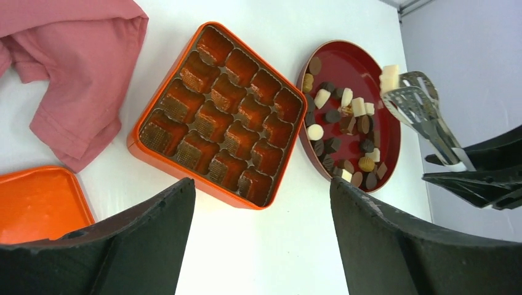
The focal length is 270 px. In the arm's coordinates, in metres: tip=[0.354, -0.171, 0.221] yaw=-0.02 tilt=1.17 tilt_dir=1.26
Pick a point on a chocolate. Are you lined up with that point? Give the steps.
Chocolate: pixel (332, 116)
Going straight down, the gripper lands at: (167, 192)
Offset right in the image ~ 0.276 m
Offset up in the image ~ 0.140 m
Image right, in the arm's axes = (cos(yaw), sin(yaw)) = (cos(-0.02), sin(-0.02)) = (1.000, -0.020)
Image up, in the arm's axes = (-sin(yaw), cos(yaw)) = (0.020, 1.000)
Move = offset right * image right + offset up * image up = 0.276 * (1.000, -0.020) + 0.140 * (0.020, 1.000) = (0.279, 0.134) m
Target = tip + move = (0.354, -0.171) + (0.279, 0.134) = (0.633, -0.037) m
Distance to move = sqrt(0.279**2 + 0.134**2) = 0.310 m
Lined up (within 0.02 m)? 0.310 >= 0.02, so no
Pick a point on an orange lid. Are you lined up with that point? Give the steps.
Orange lid: pixel (44, 208)
Going straight down, the gripper lands at: (167, 192)
Offset right in the image ~ -0.115 m
Offset up in the image ~ -0.017 m
Image right, in the arm's axes = (cos(yaw), sin(yaw)) = (cos(-0.02), sin(-0.02)) = (1.000, -0.020)
Image up, in the arm's axes = (-sin(yaw), cos(yaw)) = (0.020, 1.000)
Move = offset right * image right + offset up * image up = -0.115 * (1.000, -0.020) + (-0.017) * (0.020, 1.000) = (-0.115, -0.015) m
Target = tip + move = (0.354, -0.171) + (-0.115, -0.015) = (0.239, -0.186) m
Distance to move = sqrt((-0.115)**2 + (-0.015)**2) = 0.116 m
Lined up (within 0.02 m)? 0.116 >= 0.02, so no
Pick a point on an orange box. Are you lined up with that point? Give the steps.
Orange box: pixel (214, 132)
Going straight down, the gripper lands at: (167, 192)
Offset right in the image ~ 0.048 m
Offset up in the image ~ 0.077 m
Image right, in the arm's axes = (cos(yaw), sin(yaw)) = (cos(-0.02), sin(-0.02)) = (1.000, -0.020)
Image up, in the arm's axes = (-sin(yaw), cos(yaw)) = (0.020, 1.000)
Move = offset right * image right + offset up * image up = 0.048 * (1.000, -0.020) + 0.077 * (0.020, 1.000) = (0.050, 0.076) m
Target = tip + move = (0.354, -0.171) + (0.050, 0.076) = (0.404, -0.095) m
Distance to move = sqrt(0.050**2 + 0.076**2) = 0.091 m
Lined up (within 0.02 m)? 0.091 >= 0.02, so no
